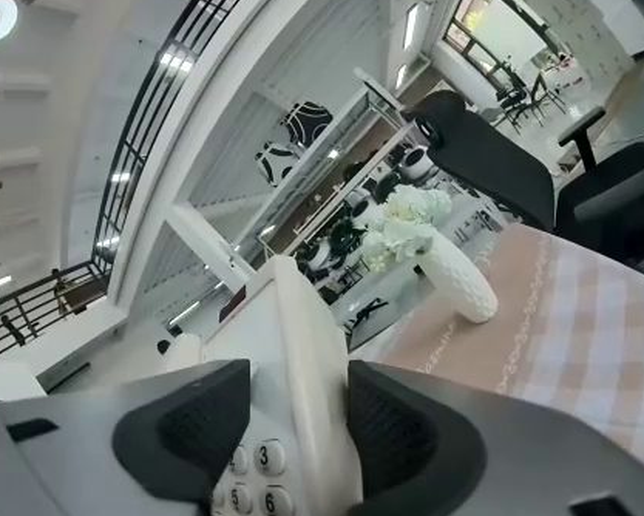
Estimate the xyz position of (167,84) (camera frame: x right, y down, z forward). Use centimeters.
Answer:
(-164.4, -189.0, 183.5)

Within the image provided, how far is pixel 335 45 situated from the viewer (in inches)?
90.59

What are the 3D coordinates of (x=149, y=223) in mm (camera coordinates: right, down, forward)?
(-1965, -387, 2233)

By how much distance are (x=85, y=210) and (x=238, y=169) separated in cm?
535.5

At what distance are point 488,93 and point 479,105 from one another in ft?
1.383

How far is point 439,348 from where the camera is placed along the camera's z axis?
41.1 cm

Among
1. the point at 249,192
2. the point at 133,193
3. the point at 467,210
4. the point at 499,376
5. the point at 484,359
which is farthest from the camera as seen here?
the point at 249,192

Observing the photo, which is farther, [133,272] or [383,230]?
[133,272]

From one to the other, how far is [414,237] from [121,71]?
5.661 meters

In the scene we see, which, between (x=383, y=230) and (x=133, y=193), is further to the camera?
(x=133, y=193)

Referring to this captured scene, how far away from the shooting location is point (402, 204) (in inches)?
12.11

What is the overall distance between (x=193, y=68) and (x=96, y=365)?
197.64 inches

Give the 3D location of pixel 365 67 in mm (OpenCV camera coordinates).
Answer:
(802, -3248, 3292)

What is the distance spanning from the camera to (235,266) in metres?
2.184

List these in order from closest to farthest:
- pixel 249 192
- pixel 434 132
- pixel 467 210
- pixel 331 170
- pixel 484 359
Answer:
1. pixel 484 359
2. pixel 434 132
3. pixel 467 210
4. pixel 249 192
5. pixel 331 170

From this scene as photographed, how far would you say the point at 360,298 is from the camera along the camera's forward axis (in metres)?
2.212

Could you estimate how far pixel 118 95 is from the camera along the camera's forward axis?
119.32 inches

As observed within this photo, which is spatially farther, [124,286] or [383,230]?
[124,286]

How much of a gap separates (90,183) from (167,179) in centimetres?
498.4

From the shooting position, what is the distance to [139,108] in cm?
198.1

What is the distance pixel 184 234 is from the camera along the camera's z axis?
7.062 feet

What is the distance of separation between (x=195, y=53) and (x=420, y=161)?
2347mm

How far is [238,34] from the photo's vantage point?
1325 mm
